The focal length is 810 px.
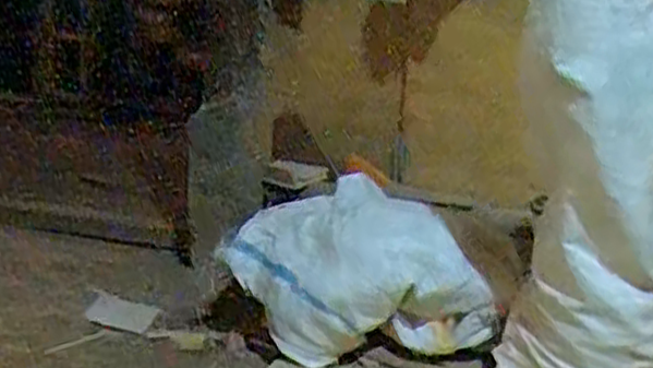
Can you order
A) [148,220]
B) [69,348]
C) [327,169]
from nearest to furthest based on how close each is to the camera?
[148,220]
[69,348]
[327,169]

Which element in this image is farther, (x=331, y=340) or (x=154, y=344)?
(x=154, y=344)

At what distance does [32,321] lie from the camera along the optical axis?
5.874 feet

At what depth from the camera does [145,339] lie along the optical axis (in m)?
1.715

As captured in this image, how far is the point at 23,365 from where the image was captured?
168.8cm

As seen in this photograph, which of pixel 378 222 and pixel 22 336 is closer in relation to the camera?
pixel 378 222

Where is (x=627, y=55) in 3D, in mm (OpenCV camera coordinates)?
(464, -198, 1230)

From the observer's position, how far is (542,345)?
1325mm

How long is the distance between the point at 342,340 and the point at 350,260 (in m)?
0.158

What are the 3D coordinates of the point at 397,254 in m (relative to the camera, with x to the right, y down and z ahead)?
(0.133, 0.133, 1.502)

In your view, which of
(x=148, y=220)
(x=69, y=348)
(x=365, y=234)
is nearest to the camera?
(x=148, y=220)

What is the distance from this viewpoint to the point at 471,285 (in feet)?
4.843

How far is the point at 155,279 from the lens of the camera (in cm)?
185.0

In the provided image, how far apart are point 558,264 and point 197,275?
2.714 feet

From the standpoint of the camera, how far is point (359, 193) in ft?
5.513

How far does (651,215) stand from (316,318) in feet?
2.105

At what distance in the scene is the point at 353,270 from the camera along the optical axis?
1.517 m

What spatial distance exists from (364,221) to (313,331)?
0.235m

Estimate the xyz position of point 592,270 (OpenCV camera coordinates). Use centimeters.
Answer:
(41.2, 13.4, 123.2)

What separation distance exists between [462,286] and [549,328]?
0.211 metres

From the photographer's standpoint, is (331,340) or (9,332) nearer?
(331,340)

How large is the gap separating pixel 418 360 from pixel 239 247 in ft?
1.350

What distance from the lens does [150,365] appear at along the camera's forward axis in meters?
1.697
